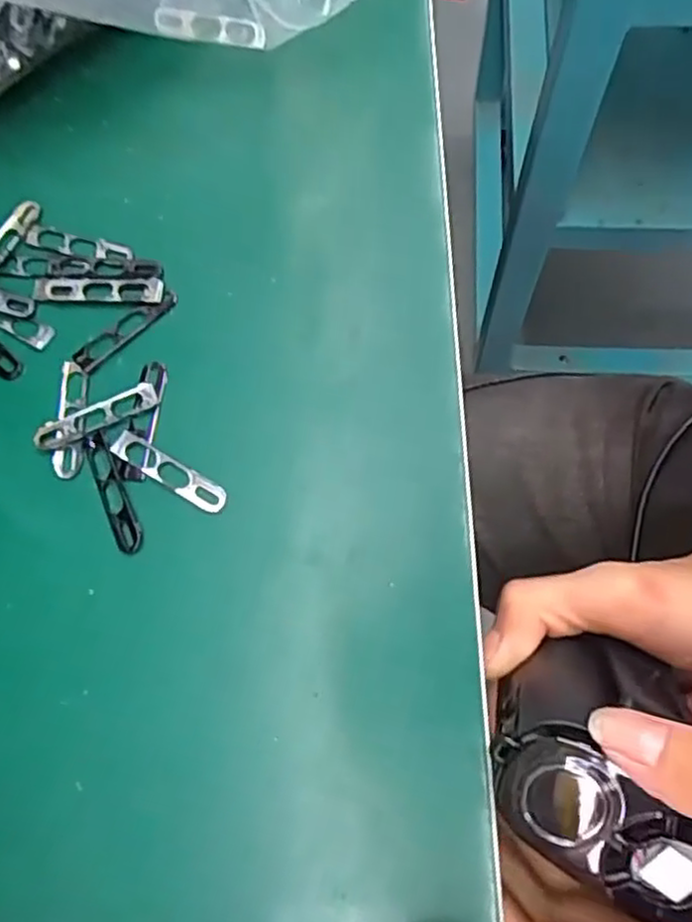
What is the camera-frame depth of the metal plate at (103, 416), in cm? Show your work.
Edge pixels: (34, 445), (156, 392)
True size across the view ~ 4.6 cm
Size in pixels = sqrt((156 - 34)**2 + (445 - 392)**2) = 133 px
Focal length ~ 700 px
Depth = focal length * true size / size in pixels = 700 * 4.6 / 133 = 24.2 cm
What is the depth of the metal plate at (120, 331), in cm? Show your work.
Edge pixels: (78, 367), (171, 292)
True size across the view ~ 4.4 cm
Size in pixels = sqrt((171 - 78)**2 + (367 - 292)**2) = 119 px
Depth = focal length * true size / size in pixels = 700 * 4.4 / 119 = 25.9 cm
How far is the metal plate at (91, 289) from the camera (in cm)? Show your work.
Edge pixels: (34, 291), (164, 291)
True size across the view ~ 4.8 cm
Size in pixels = 164 - 34 = 130 px
Depth = focal length * true size / size in pixels = 700 * 4.8 / 130 = 25.8 cm
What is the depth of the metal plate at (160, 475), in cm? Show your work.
Edge pixels: (115, 439), (224, 508)
True size across the view ~ 4.3 cm
Size in pixels = sqrt((224 - 115)**2 + (508 - 439)**2) = 129 px
Depth = focal length * true size / size in pixels = 700 * 4.3 / 129 = 23.3 cm
